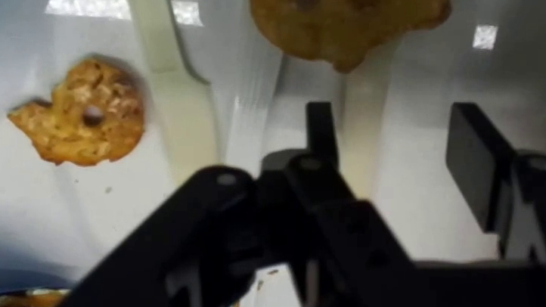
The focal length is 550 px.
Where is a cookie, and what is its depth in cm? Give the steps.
Pixel: (84, 130)
Edges: (60, 84), (114, 160)
Apparent size = sqrt((114 - 60)**2 + (160 - 84)**2) = 93 px
Physical size ~ 3.0 cm
Depth = focal length * physical size / apparent size = 550 * 3.0 / 93 = 17.7 cm
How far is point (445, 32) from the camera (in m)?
0.17
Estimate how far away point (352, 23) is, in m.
0.16
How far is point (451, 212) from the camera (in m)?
0.20
